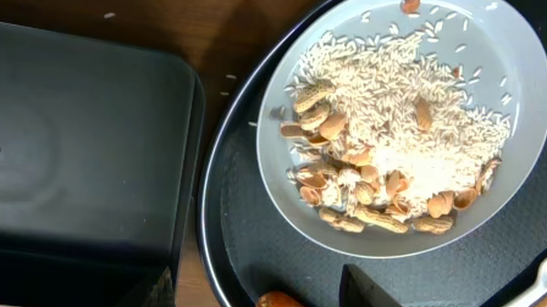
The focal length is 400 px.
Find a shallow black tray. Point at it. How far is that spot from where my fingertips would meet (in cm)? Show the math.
Where the fingertips would meet: at (256, 285), depth ≈ 9.5 cm
Shallow black tray: at (34, 124), depth ≈ 26.0 cm
Ahead = object depth − fingertip depth = 26.0 − 9.5 = 16.5 cm
Right of the fingertips ≈ -14.8 cm
Down from the fingertips ≈ -4.7 cm
Total distance = √(ahead² + right² + down²) = √(16.5² + (-14.8)² + (-4.7)²) = 22.7 cm
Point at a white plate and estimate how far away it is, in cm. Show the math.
Location: (504, 51)
Edge pixels: (266, 186), (542, 48)
Apparent size = √((542 − 266)² + (186 − 48)²) = 309 px
Physical size ≈ 18.4 cm
Depth = focal length × physical size / apparent size = 400 × 18.4 / 309 = 23.8 cm
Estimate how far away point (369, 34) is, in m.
0.237
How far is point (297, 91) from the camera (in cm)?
24.6
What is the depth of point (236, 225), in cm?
29.3
